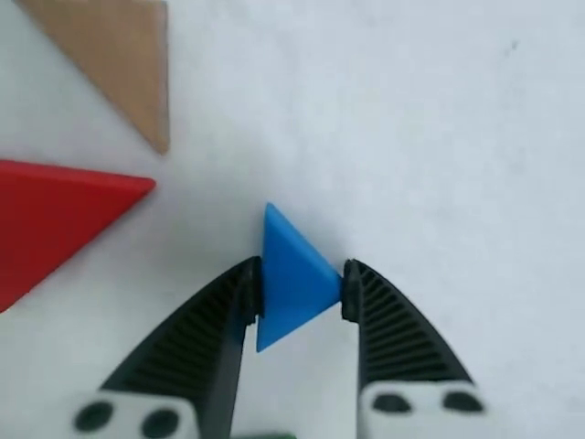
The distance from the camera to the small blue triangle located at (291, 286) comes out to 0.117 meters.
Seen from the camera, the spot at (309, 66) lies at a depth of 0.096 meters.
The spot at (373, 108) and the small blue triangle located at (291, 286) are 0.053 meters apart.
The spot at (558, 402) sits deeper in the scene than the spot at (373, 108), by 0.038 meters.
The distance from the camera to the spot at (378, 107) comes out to 0.099 meters.
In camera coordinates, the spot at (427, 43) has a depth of 0.092 meters.
